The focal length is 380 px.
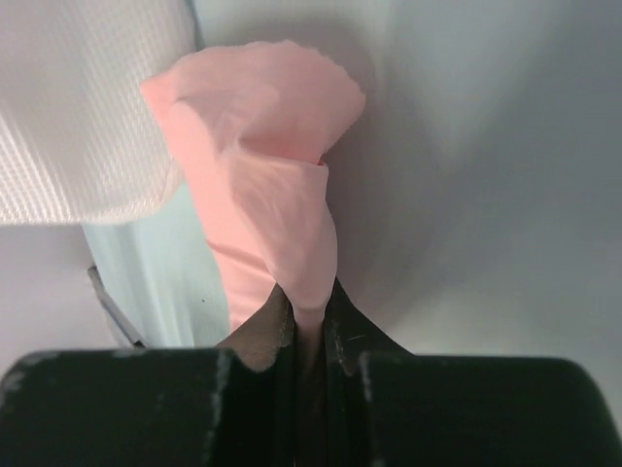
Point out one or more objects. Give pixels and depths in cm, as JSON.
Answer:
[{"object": "pink bra", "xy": [272, 165], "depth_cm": 11.8}]

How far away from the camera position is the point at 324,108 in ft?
0.424

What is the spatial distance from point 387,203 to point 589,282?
0.069 meters

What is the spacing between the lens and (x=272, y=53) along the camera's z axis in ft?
0.459

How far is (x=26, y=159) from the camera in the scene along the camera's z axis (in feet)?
0.618

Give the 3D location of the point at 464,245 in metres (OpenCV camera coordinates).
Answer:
(0.052, 0.005, 0.129)

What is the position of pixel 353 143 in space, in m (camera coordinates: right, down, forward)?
(0.016, -0.033, 0.147)

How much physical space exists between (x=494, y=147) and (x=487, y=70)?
0.021 m

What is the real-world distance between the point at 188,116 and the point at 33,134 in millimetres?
90

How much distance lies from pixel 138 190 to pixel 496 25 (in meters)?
0.202

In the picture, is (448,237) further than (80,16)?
No

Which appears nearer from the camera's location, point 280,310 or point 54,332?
point 280,310

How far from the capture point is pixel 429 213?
135 mm

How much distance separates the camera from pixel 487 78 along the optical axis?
0.344 feet

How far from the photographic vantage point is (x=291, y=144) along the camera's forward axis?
0.129 m

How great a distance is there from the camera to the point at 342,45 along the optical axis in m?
0.135

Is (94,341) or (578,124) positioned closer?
(578,124)

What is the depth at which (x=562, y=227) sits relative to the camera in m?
0.105
